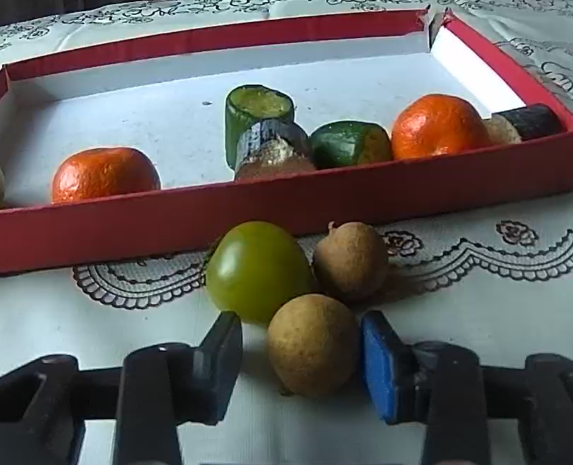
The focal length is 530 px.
Of the surface at (x=531, y=380) and the surface at (x=511, y=54), which one is farther from the camera?
Looks like the surface at (x=511, y=54).
Could you check which is nearer to the camera, the surface at (x=552, y=276) or the surface at (x=242, y=63)?
The surface at (x=552, y=276) sits closer.
Find the distance between the surface at (x=388, y=71) and the camera.
Close to 339 millimetres.
How far back from the lens is the surface at (x=493, y=242)?
204 millimetres, roughly.
From where this photo was taken, how far away is the surface at (x=527, y=338)?
That's 165 millimetres.
I'd like to know the distance between the surface at (x=511, y=54) and the surface at (x=388, y=71).
122 millimetres
